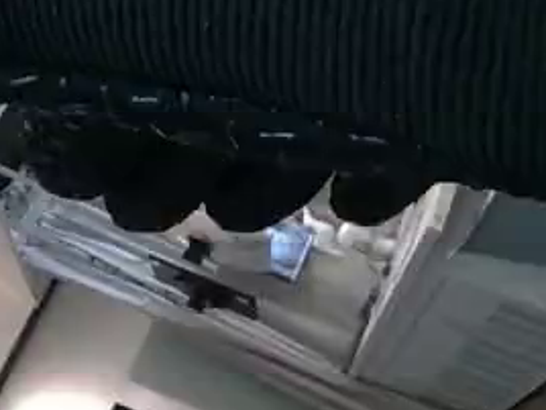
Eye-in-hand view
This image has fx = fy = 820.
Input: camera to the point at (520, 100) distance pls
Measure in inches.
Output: Approx. 2.9 in.
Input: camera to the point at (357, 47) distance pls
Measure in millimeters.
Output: Approx. 75 mm.
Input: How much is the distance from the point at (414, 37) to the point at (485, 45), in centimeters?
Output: Approx. 0.6 cm.
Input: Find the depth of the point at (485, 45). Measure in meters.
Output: Approx. 0.073 m.
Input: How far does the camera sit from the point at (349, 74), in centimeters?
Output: Approx. 7.6 cm.
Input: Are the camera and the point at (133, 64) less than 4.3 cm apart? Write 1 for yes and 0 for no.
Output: 0
